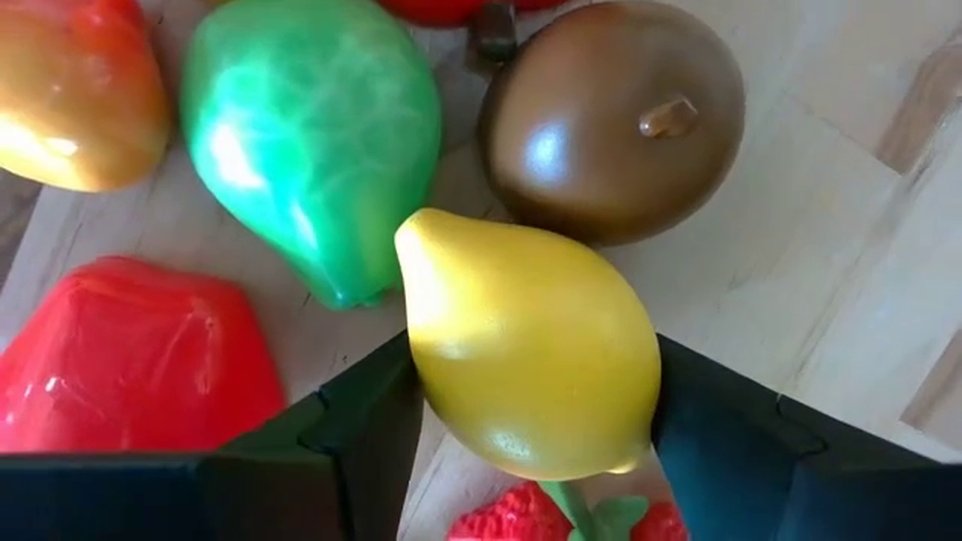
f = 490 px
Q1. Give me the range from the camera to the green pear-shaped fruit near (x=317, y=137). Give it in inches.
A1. 3.2 in, roughly.

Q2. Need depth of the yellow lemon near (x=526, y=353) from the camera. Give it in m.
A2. Its depth is about 0.076 m.

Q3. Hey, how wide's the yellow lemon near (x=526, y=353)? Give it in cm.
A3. About 4.4 cm, judging by the image.

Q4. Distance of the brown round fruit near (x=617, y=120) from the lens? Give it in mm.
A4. Close to 82 mm.

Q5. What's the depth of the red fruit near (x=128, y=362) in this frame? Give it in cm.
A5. 8.6 cm from the camera.

